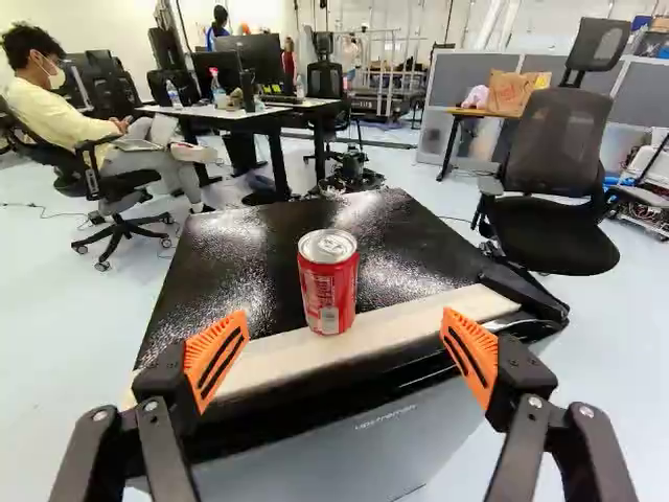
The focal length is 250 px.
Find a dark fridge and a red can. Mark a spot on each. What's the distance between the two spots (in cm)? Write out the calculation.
Dark fridge: pixel (226, 268), depth ~ 35.3 cm
Red can: pixel (329, 288), depth ~ 22.3 cm
Difference in the image plane ~ 15.5 cm
Depth difference = 35.3 - 22.3 = 13.0 cm
Total distance = sqrt(difference in the image plane**2 + depth difference**2) = sqrt(15.5**2 + 13.0**2) = 20.2 cm
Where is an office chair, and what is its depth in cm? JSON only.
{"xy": [560, 167], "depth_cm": 115.4}
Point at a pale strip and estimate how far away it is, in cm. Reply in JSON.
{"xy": [393, 329], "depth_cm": 27.4}
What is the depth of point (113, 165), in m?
1.338
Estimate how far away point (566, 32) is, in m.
4.616
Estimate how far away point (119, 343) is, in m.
1.165
